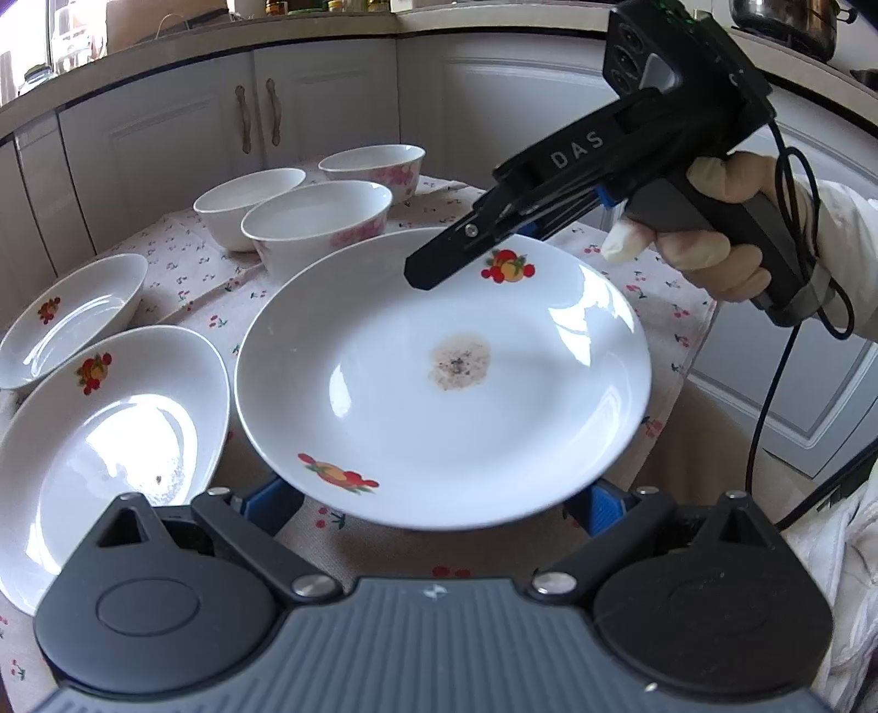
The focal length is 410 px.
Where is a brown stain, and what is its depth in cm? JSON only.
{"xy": [461, 360], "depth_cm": 19.5}
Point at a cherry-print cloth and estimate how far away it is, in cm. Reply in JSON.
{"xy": [199, 288], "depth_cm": 30.2}
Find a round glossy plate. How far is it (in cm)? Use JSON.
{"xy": [471, 402], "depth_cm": 17.9}
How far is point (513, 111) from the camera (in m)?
0.698
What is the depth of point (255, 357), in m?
0.166
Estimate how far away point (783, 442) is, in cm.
62.9
